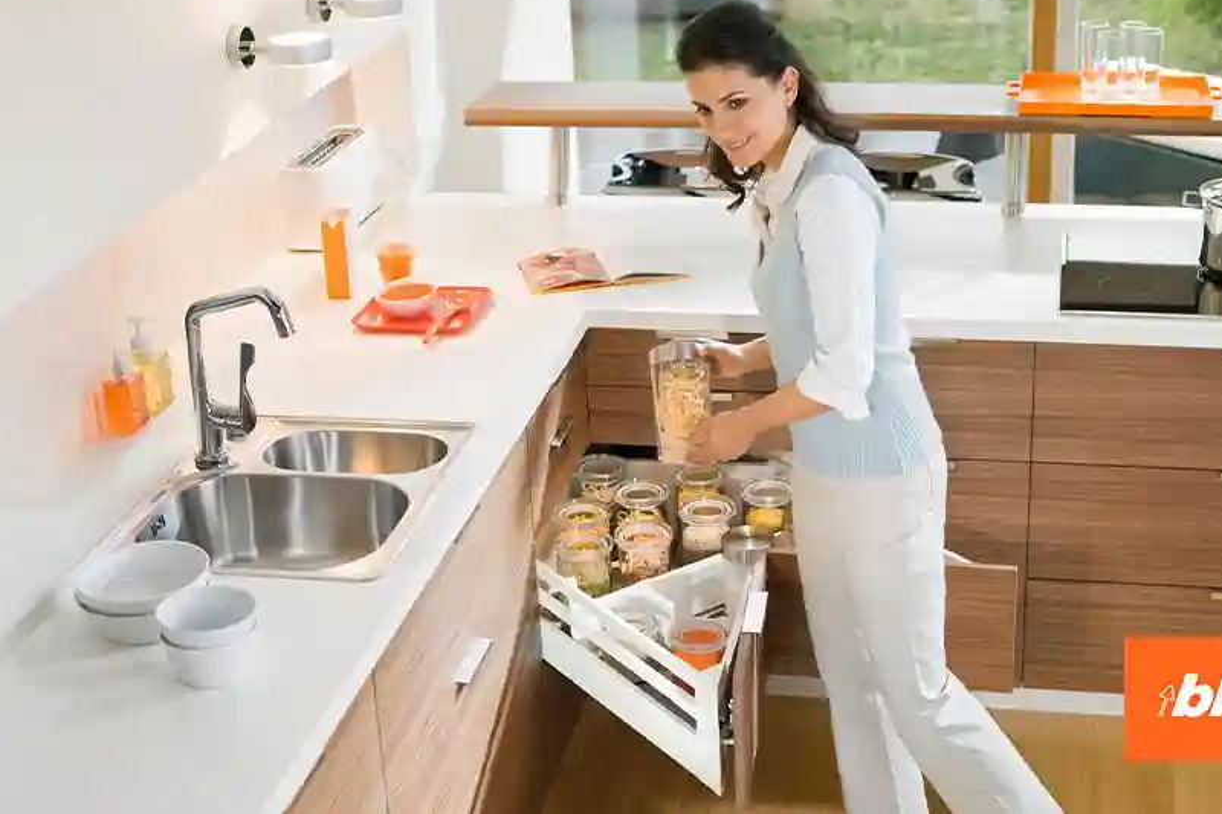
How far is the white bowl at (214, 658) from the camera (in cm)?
211.1
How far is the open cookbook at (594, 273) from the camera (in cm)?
340.6
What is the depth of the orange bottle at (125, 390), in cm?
260.7
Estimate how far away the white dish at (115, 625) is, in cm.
222.1
